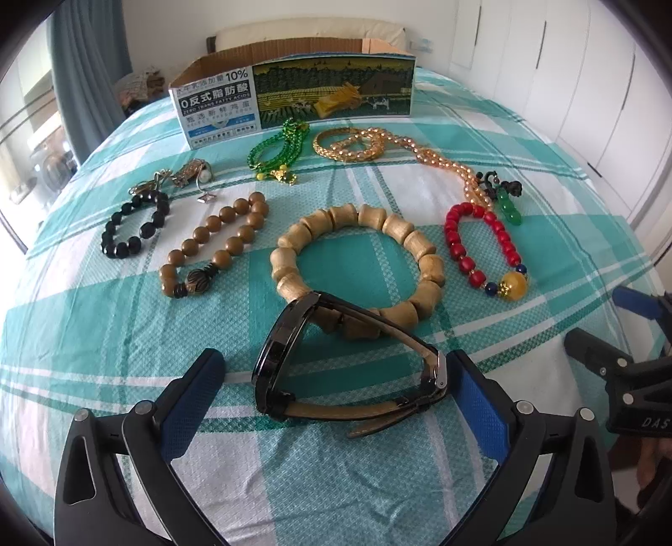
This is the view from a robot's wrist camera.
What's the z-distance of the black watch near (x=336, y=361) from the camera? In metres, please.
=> Looks like 0.112 m.
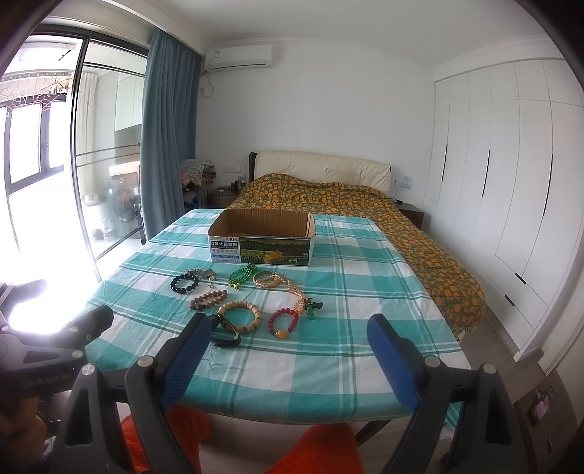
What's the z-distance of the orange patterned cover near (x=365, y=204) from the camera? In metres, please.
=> Looks like 2.304 m.
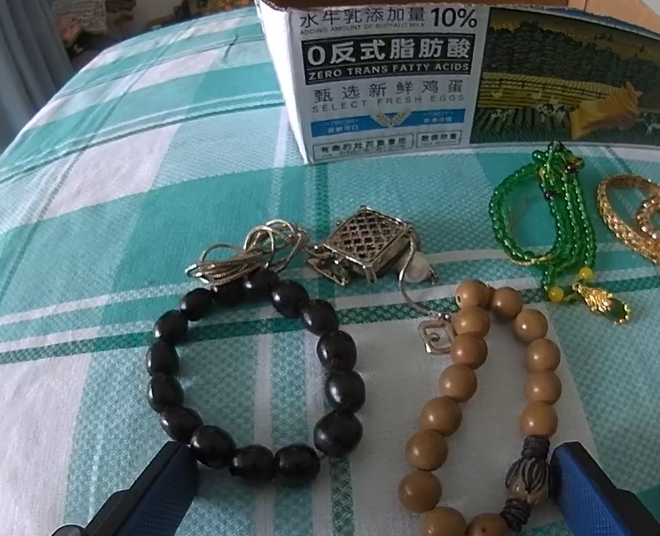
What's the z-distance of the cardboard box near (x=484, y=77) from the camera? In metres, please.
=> Looks like 0.178 m.
